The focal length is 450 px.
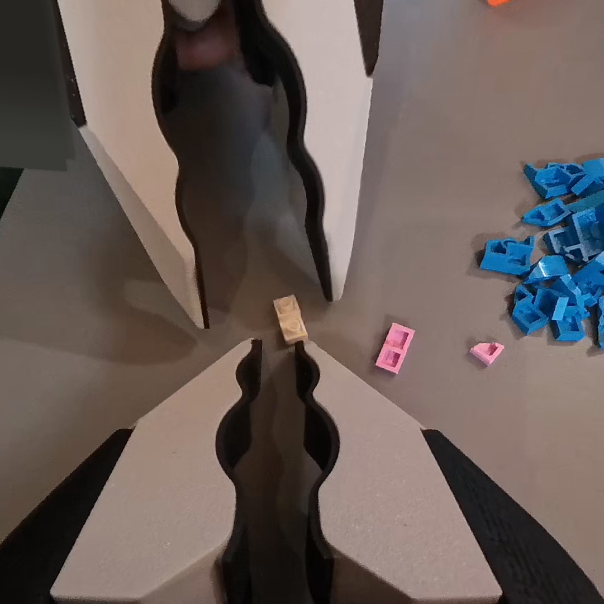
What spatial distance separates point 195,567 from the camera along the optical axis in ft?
0.199

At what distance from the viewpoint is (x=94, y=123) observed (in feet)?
0.415

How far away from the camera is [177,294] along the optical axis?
144 millimetres

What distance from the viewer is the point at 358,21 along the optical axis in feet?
0.453

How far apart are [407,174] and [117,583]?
0.567ft

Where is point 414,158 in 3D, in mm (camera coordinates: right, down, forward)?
(43, -53, 194)

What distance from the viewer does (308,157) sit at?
14.0cm

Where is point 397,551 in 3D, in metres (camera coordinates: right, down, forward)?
(0.015, 0.039, 0.065)

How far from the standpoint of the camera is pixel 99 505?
7.1 centimetres

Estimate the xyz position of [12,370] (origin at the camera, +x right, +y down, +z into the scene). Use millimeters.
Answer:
(-104, 26, 153)

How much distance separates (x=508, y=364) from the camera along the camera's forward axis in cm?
15.4

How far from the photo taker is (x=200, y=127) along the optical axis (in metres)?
0.204

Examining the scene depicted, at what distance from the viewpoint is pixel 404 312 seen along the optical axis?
0.535 ft
